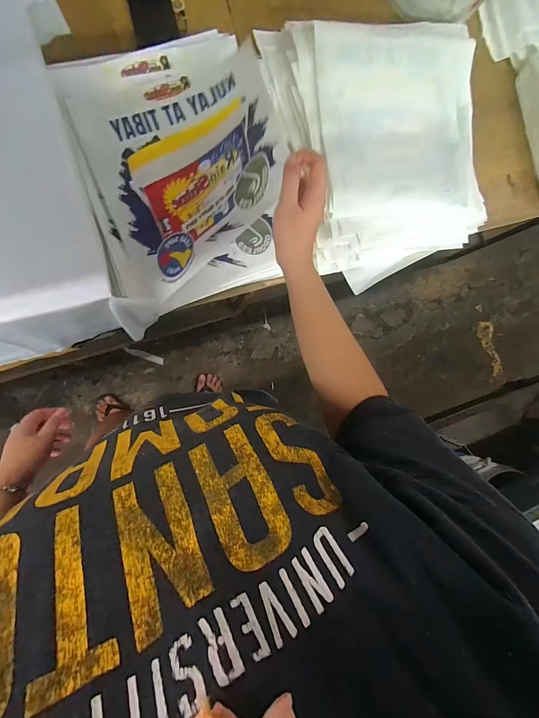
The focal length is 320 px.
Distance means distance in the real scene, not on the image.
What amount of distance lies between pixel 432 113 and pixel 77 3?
0.669m

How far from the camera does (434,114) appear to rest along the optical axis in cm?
63.7

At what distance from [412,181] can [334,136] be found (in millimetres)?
174

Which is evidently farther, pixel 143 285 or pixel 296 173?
pixel 143 285

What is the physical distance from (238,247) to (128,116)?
0.900ft

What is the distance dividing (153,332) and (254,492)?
1.188m

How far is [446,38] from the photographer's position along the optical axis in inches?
24.79

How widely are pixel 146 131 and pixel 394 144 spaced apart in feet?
1.489

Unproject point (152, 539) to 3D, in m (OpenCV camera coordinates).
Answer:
(-0.072, 0.112, 0.200)

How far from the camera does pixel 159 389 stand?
1.317 metres

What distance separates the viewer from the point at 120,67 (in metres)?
0.521

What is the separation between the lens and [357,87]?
1.975 feet

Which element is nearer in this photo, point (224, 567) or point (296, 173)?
point (224, 567)

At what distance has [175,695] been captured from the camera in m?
0.136

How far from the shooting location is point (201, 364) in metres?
1.369

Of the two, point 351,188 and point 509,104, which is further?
point 509,104

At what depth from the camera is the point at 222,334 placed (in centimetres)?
135.7

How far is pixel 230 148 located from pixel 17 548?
542mm

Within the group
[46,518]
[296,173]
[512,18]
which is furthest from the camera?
[512,18]

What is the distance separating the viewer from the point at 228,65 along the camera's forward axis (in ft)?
1.774

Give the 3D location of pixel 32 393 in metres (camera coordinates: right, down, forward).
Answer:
(-0.906, 0.132, 1.236)

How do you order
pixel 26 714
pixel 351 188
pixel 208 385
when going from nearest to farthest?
pixel 26 714
pixel 351 188
pixel 208 385

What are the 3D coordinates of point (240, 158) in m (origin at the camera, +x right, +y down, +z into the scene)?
(-0.043, -0.296, 0.476)
